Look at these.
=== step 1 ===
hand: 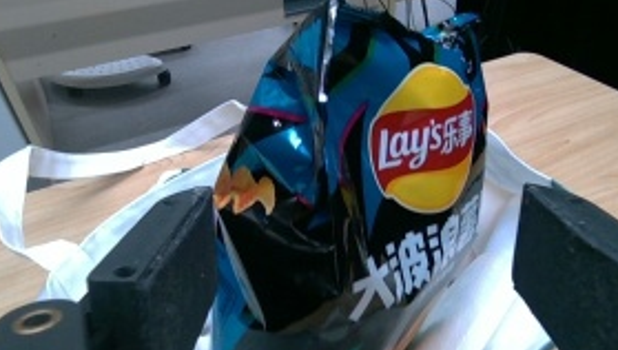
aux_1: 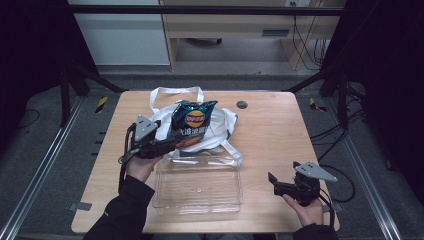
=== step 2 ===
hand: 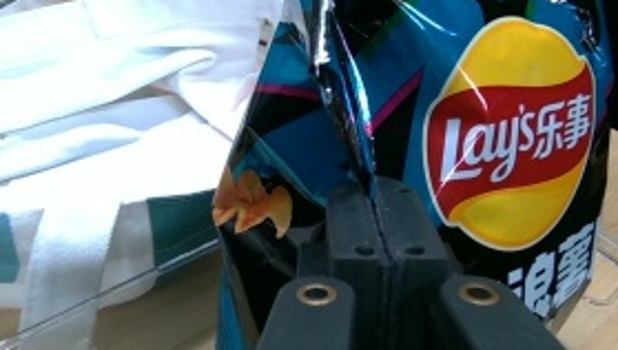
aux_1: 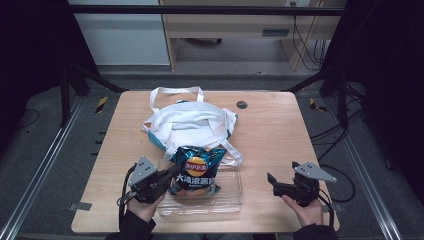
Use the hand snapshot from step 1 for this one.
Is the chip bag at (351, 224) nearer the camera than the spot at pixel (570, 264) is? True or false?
False
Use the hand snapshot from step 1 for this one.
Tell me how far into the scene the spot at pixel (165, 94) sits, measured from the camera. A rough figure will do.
In camera coordinates, the spot at pixel (165, 94) has a depth of 1870 mm.
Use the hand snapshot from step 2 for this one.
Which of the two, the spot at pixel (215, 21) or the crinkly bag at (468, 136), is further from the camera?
Between the crinkly bag at (468, 136) and the spot at pixel (215, 21), the one that lies farther from the camera is the spot at pixel (215, 21).
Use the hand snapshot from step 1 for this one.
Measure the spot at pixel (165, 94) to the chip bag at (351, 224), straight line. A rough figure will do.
In the real scene, the spot at pixel (165, 94) and the chip bag at (351, 224) are separated by 1830 mm, point to point.
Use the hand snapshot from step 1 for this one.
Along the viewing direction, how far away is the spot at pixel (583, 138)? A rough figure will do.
Along the camera's viewing axis, the spot at pixel (583, 138) is 478 mm out.
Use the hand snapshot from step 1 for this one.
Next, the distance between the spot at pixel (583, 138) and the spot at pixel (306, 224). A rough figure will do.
The spot at pixel (306, 224) lies at a distance from the spot at pixel (583, 138) of about 422 mm.
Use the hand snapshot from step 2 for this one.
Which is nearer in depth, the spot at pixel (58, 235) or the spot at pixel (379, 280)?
The nearer to the camera, of the spot at pixel (58, 235) and the spot at pixel (379, 280), is the spot at pixel (379, 280).
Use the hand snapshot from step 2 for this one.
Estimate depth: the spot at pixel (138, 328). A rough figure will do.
Relative to the camera, the spot at pixel (138, 328) sits at a depth of 245 mm.
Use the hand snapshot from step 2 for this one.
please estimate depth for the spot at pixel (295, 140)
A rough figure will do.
The picture puts the spot at pixel (295, 140) at a depth of 126 mm.
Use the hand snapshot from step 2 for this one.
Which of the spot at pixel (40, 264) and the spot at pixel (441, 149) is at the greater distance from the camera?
Between the spot at pixel (40, 264) and the spot at pixel (441, 149), the object deeper in the scene is the spot at pixel (40, 264).
